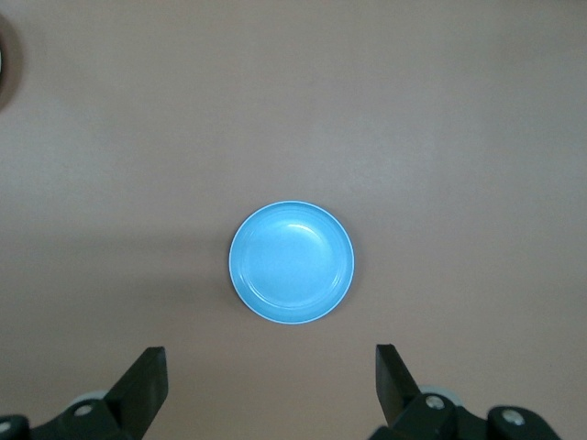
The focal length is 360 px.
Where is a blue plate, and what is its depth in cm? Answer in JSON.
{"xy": [292, 258], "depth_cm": 58.0}
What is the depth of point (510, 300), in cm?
58.5
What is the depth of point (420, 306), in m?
0.586
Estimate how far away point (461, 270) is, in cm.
58.2
